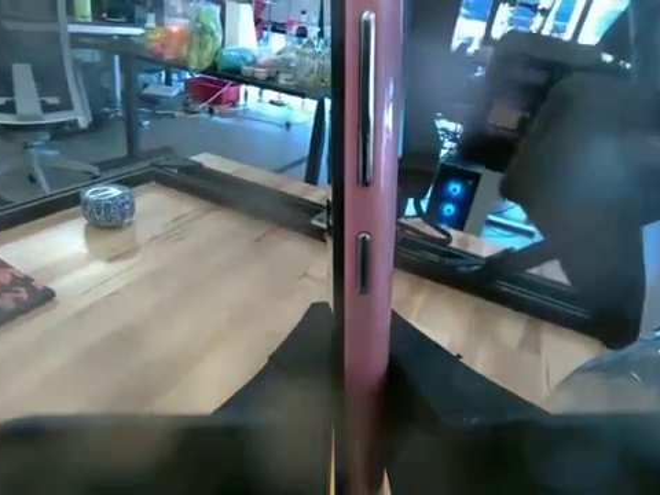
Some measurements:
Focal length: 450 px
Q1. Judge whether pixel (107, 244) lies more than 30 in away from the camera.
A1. No

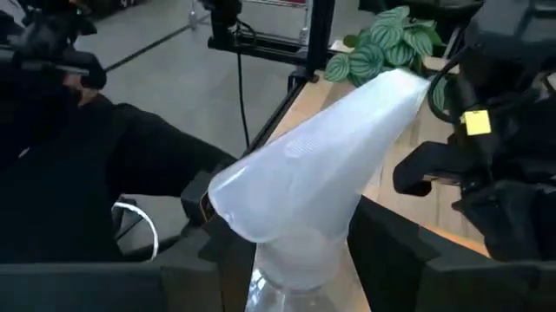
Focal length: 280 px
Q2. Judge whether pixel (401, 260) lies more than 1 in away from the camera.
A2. Yes

